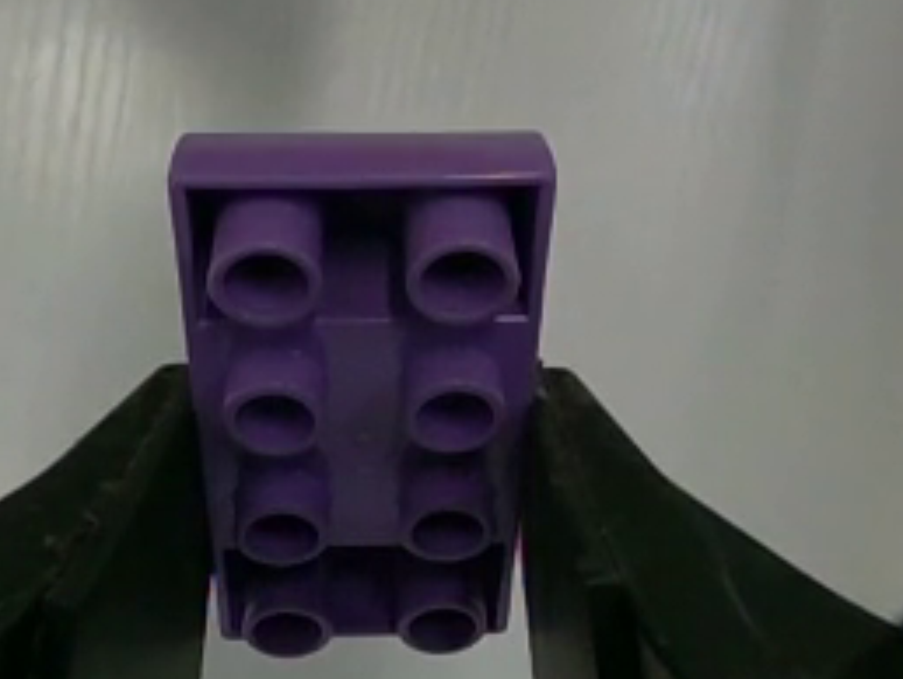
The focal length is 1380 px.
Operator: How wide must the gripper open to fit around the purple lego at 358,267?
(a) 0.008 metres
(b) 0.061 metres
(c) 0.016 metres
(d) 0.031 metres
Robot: (d)
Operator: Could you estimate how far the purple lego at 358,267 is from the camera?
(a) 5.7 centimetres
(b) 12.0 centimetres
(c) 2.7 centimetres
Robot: (b)
